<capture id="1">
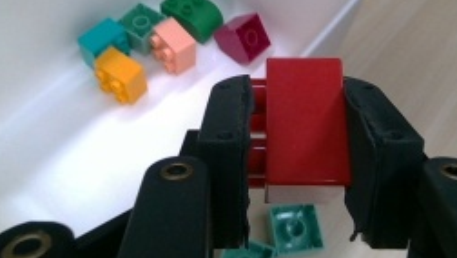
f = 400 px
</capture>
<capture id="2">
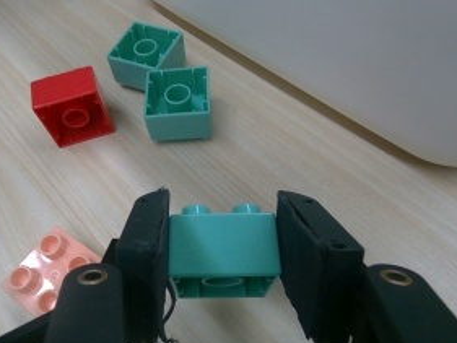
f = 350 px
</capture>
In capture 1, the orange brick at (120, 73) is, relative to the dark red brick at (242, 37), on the left.
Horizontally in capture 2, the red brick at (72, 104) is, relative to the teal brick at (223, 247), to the left.
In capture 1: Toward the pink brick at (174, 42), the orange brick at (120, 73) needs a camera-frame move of 1.4 in to the right, 1.0 in up and 0.8 in forward.
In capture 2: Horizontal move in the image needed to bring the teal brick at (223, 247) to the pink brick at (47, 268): left.
